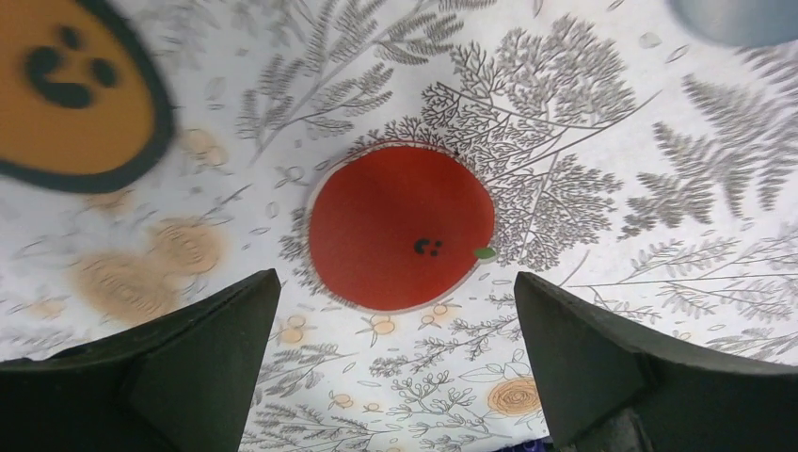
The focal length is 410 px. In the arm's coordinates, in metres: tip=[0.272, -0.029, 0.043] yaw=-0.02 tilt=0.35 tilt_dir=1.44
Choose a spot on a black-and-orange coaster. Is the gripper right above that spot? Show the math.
Black-and-orange coaster: at (400, 230)
Where the gripper would land: (393, 239)
Error right in the image ≈ 0.003 m
Error up in the image ≈ 0.005 m
Image right, in the arm's axes = (cos(yaw), sin(yaw)) = (cos(-0.02), sin(-0.02)) = (1.000, -0.020)
Image up, in the arm's axes = (-sin(yaw), cos(yaw)) = (0.020, 1.000)
Move = error right × image right + error up × image up = 0.003 × (1.000, -0.020) + 0.005 × (0.020, 1.000) = (0.003, 0.005) m
Goal = tip + move = (0.272, -0.029) + (0.003, 0.005) = (0.275, -0.024) m
Distance to move = √(0.003² + 0.005²) = 0.006 m
Lined up (within 0.02 m)? 0.006 < 0.02, so yes
